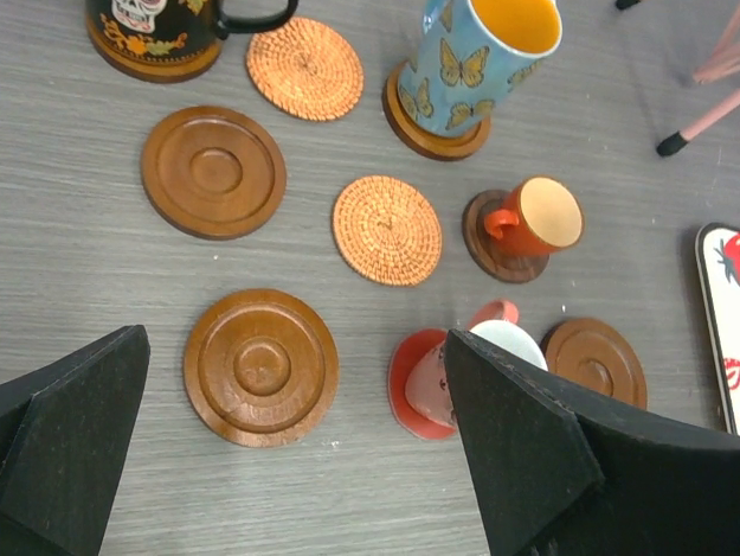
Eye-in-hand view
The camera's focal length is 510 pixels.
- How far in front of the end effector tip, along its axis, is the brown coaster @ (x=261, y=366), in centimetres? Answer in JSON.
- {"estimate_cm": 9.7}
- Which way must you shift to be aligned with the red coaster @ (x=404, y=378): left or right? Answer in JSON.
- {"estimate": "right"}
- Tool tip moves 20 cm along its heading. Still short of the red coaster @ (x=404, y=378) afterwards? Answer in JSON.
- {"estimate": false}
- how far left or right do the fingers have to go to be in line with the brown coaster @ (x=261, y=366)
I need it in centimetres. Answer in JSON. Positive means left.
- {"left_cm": 2.7}
